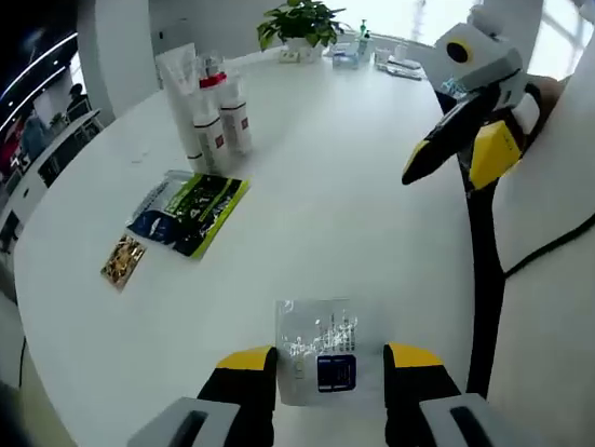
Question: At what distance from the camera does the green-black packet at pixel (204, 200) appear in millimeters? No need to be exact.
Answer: 272

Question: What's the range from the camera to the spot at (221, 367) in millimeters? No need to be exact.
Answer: 80

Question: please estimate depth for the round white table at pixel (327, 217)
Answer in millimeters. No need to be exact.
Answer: 247

